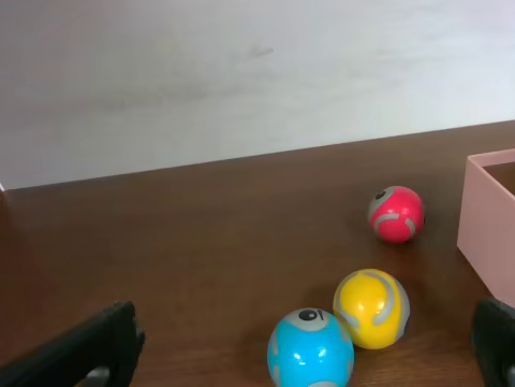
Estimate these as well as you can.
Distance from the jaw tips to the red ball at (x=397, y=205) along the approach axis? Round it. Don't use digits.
Twenty-four centimetres.
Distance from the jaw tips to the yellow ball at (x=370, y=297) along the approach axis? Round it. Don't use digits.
Twelve centimetres.
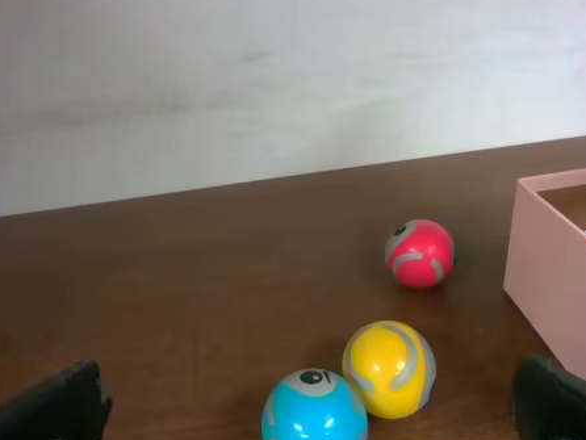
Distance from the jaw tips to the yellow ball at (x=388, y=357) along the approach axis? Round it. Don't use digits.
Twelve centimetres.
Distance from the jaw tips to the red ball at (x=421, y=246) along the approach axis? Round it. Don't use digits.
Twenty-four centimetres.
